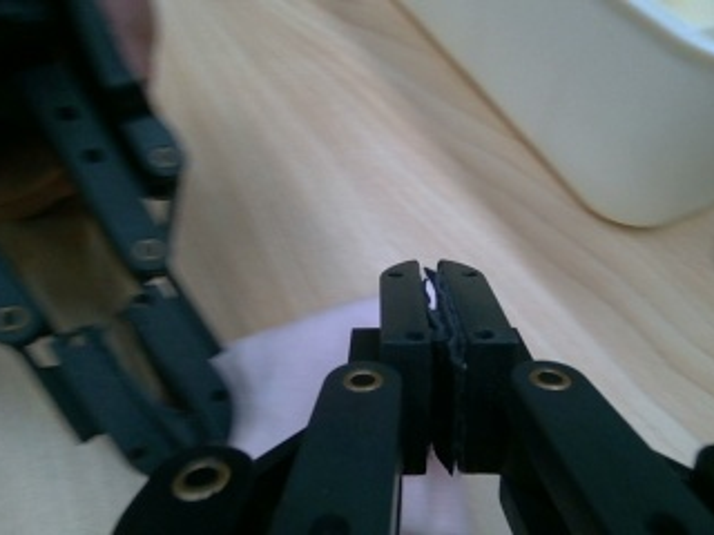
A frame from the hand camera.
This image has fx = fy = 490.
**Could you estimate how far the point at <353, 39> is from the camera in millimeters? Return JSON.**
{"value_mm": 262}

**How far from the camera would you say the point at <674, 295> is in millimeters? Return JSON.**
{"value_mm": 172}

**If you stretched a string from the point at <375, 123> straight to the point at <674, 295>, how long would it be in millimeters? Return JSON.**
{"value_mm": 142}

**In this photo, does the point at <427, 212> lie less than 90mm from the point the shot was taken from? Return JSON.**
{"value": false}

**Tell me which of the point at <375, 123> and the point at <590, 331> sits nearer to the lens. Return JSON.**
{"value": "point at <590, 331>"}

